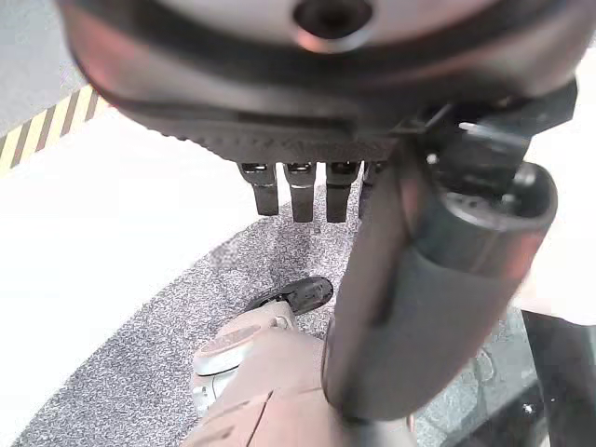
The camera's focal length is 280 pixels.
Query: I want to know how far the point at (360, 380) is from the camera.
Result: Around 7.3 centimeters
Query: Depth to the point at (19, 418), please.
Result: Around 47.9 centimeters
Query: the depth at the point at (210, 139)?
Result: Around 6.8 centimeters
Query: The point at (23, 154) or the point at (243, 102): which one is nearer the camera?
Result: The point at (243, 102)
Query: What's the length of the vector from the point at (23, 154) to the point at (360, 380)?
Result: Around 79.1 centimeters
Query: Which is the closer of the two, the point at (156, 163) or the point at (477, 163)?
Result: The point at (477, 163)
